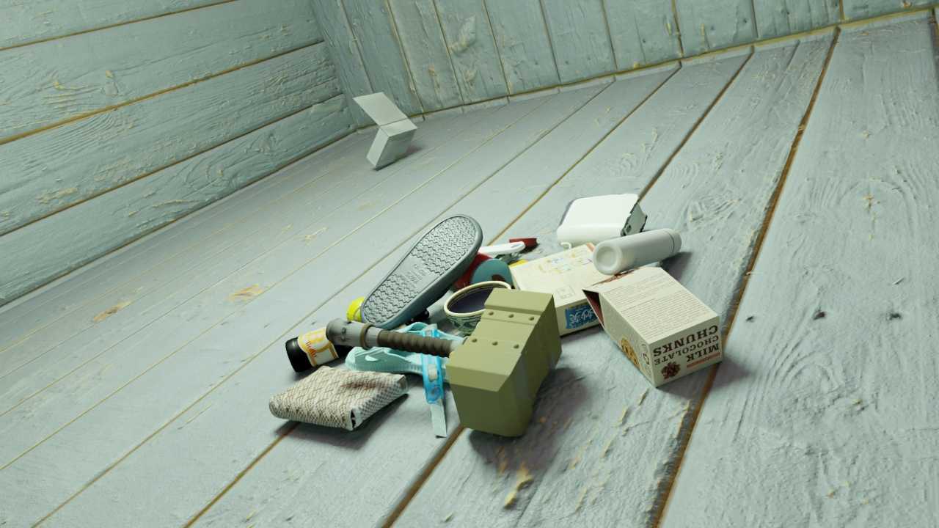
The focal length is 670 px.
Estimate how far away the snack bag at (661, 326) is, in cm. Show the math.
Edges: (619, 274), (701, 369)
True size across the line of sight ≈ 16.8 cm
Size in the image = √((701 - 619)² + (369 - 274)²) = 125 px
Distance = focal length · true size / size in the image = 670 · 16.8 / 125 = 90.0 cm
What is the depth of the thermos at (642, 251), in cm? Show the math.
Edges: (593, 261), (681, 239)
True size across the line of sight ≈ 14.6 cm
Size in the image = √((681 - 593)² + (261 - 239)²) = 91 px
Distance = focal length · true size / size in the image = 670 · 14.6 / 91 = 107.5 cm
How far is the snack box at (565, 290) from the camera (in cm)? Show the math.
Edges: (514, 287), (593, 264)
True size across the line of sight ≈ 13.4 cm
Size in the image = √((593 - 514)² + (287 - 264)²) = 82 px
Distance = focal length · true size / size in the image = 670 · 13.4 / 82 = 109.5 cm
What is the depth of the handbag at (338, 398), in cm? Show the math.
Edges: (268, 406), (406, 379)
True size across the line of sight ≈ 20.7 cm
Size in the image = √((406 - 268)² + (406 - 379)²) = 141 px
Distance = focal length · true size / size in the image = 670 · 20.7 / 141 = 98.4 cm
